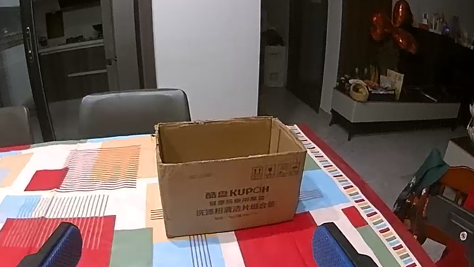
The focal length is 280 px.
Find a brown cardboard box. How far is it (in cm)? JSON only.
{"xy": [234, 173], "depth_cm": 41.2}
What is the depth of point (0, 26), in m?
1.322
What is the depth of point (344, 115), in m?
2.334
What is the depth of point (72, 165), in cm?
68.7
